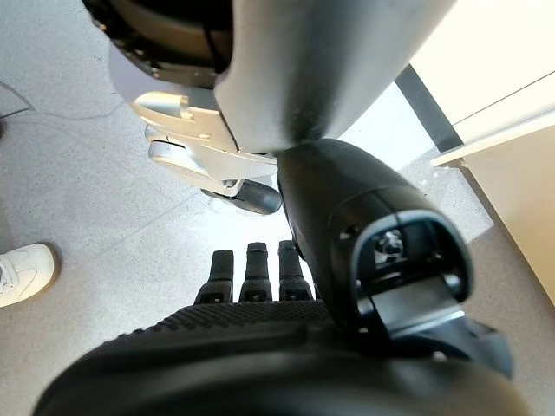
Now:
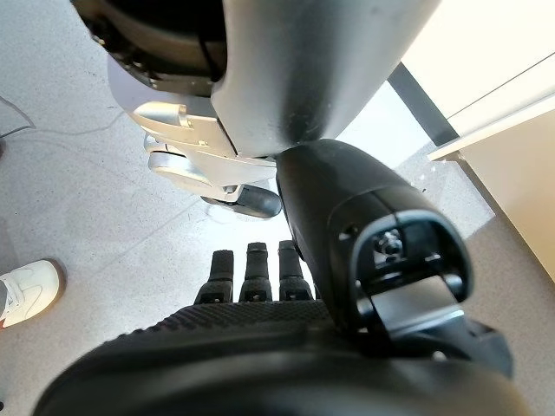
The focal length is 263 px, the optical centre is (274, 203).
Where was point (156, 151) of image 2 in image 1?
[157, 140]
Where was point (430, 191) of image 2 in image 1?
[431, 197]
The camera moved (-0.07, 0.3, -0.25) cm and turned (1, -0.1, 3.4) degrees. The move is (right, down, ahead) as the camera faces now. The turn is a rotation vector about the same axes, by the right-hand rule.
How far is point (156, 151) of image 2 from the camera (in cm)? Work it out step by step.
Same point in image 1: (157, 140)
Lens distortion: small
Without the rotation = (157, 140) rotated by (-1, 0.1, -3.4) degrees = (155, 152)
Parallax in x = 155 - 156 = -1 px, too small to triangulate
Depth by eye ≈ 27.8 cm
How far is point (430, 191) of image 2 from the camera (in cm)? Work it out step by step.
Same point in image 1: (431, 197)
Lens distortion: small
Without the rotation = (431, 197) rotated by (-1, 0.1, -3.4) degrees = (431, 192)
Parallax in x = 431 - 430 = 1 px, too small to triangulate
Depth by eye ≈ 80.8 cm
